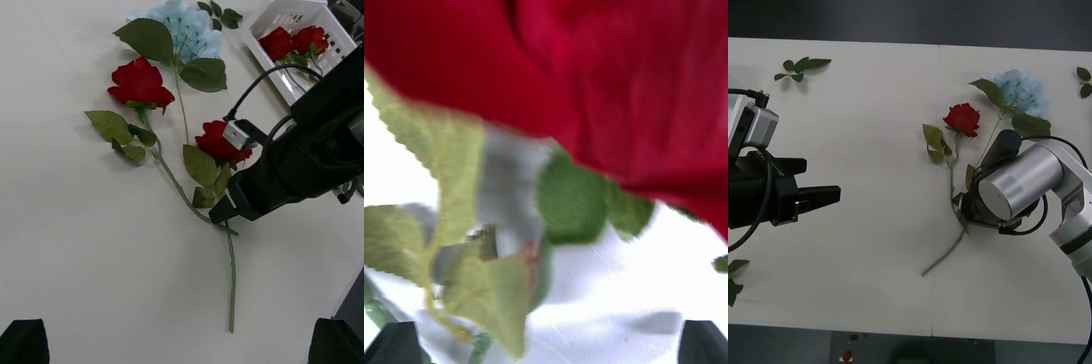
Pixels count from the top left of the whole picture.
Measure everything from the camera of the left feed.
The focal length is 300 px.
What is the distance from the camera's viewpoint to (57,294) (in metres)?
0.315

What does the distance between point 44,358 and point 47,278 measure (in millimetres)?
241

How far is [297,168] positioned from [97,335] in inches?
11.06

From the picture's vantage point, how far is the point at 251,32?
67.7 cm

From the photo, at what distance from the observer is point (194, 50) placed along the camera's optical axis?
1.763ft

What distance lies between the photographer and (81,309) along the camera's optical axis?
31.9 cm

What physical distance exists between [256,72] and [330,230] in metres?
0.385

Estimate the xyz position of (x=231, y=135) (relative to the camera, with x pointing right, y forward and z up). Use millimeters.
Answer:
(66, 397, 62)

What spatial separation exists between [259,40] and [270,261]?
0.515m

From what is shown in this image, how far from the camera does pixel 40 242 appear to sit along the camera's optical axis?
12.95 inches

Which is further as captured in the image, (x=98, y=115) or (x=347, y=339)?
(x=98, y=115)

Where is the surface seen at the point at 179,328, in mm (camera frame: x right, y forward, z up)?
(-3, 358, -177)

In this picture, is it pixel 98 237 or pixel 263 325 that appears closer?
pixel 98 237

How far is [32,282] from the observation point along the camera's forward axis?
30.8 centimetres

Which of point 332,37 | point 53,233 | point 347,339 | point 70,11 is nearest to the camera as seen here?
point 347,339

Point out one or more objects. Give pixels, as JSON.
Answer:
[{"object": "red rose", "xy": [220, 141]}]

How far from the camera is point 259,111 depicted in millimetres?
624

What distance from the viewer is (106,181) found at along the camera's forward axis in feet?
1.303
